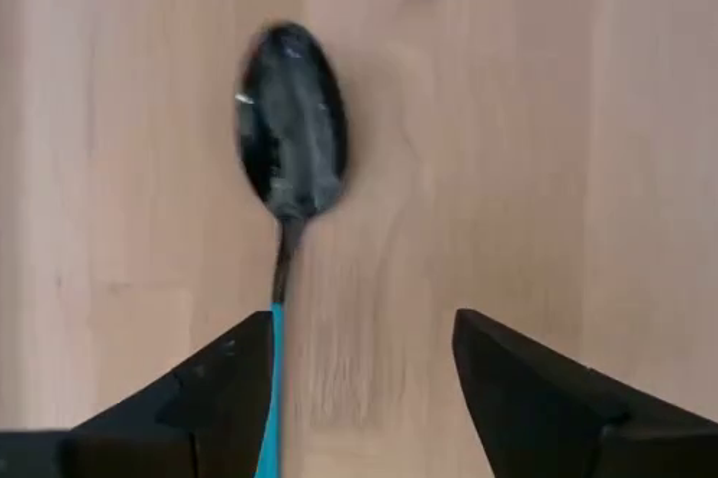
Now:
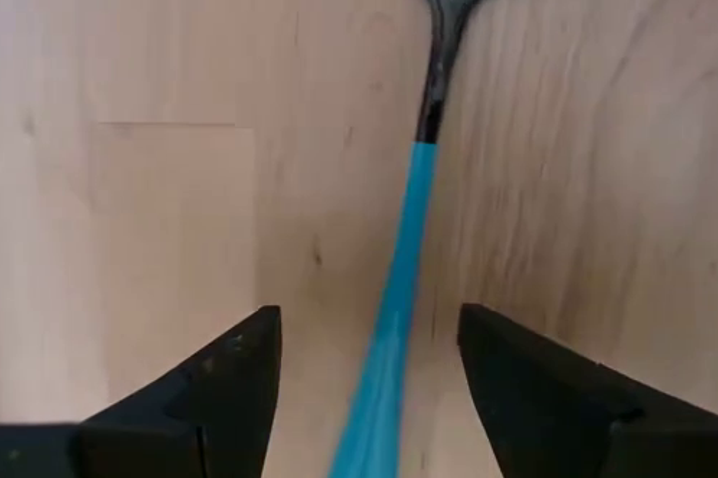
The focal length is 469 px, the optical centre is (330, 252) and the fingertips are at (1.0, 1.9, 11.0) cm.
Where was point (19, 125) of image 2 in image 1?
[53, 280]
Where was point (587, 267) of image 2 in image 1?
[378, 374]
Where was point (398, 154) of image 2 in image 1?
[264, 309]
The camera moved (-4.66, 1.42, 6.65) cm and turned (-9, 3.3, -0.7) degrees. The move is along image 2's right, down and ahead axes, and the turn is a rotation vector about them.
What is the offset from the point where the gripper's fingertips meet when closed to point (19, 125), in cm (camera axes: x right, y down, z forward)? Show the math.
Same point in image 1: (53, 280)
Lens distortion: small
With the camera's turn undone = (53, 280) rotated by (9, -3.3, 0.7) degrees = (14, 202)
Parallax in y = 202 - 125 = 77 px
Pixels from centre = 202 - 252 = -50 px
Depth = (focal length * move down - pixels from centre * move ahead) / parallax = (469 * 1.42 - (-50) * 6.65) / 77 = (665.98 - (-332.5)) / 77 = 998.48 / 77 = 13.0 cm
Right of the camera: about -8.8 cm
Down from the camera: about -3.6 cm
From the fingertips = (right, down, depth) - fingertips = (-8.8, -3.6, 13.0) - (1.0, 1.9, 11.0) = (-9.8, -5.5, 2.0) cm
Would closing now pinch that exact spot? no
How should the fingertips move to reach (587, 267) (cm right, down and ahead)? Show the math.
Same point in image 1: (378, 374)
Lens distortion: small
With the camera's turn undone = (378, 374) rotated by (9, -3.3, 0.7) degrees = (349, 298)
Parallax in x = 349 - 587 = -238 px
Pixels from centre = 349 - 330 = 19 px
Depth = (focal length * move right - pixels from centre * move ahead) / parallax = (469 * (-4.66) - 19 * 6.65) / (-238) = (-2185.54 - 126.35) / (-238) = -2311.89 / (-238) = 9.7 cm
Right of the camera = (x - centre x) * depth / focal length = (587 - 330) * 9.7 / 469 = 5.3 cm
Down from the camera = (y - centre y) * depth / focal length = (267 - 252) * 9.7 / 469 = 0.3 cm
From the fingertips = (right, down, depth) - fingertips = (5.3, 0.3, 9.7) - (1.0, 1.9, 11.0) = (4.3, -1.6, -1.3) cm
Would closing now pinch that exact spot? no
